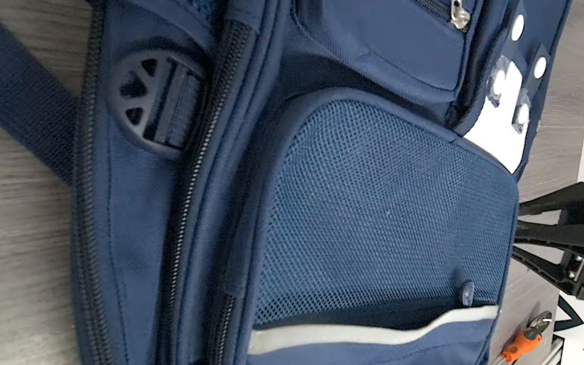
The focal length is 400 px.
**Question:** From where the camera stands, is point x=219, y=165 or point x=321, y=288 closer?
**Answer:** Point x=219, y=165 is nearer the lens.

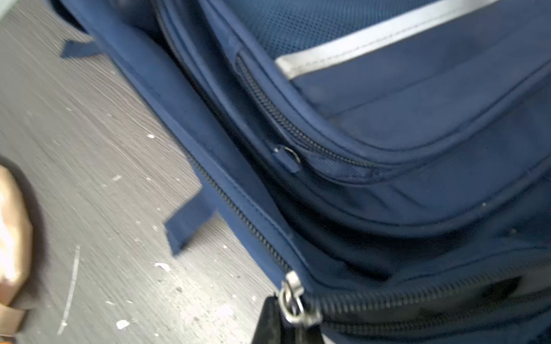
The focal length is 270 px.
**Question:** From where the camera stands, is point x=136, y=319 or point x=105, y=94 closer?
**Answer:** Point x=136, y=319 is nearer the lens.

